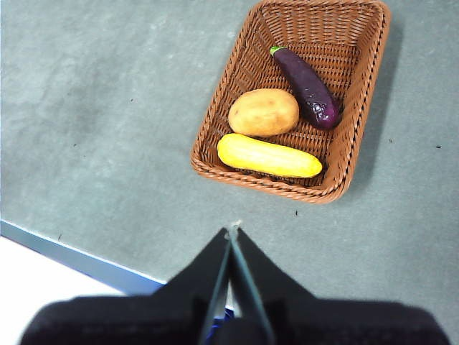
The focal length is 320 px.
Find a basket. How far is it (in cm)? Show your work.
Pixel: (215, 136)
Endpoints: (223, 72), (369, 108)
Size in pixels = √((369 − 223)² + (108 − 72)²) = 150 px
Physical size ≈ 19.3 cm
Distance from the camera = focal length × physical size ÷ size in pixels = 320 × 19.3 ÷ 150 = 41.2 cm
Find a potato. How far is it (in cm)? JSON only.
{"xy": [264, 112], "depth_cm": 39.2}
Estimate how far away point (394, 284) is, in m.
0.34
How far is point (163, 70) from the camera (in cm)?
55.8
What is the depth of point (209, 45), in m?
0.55
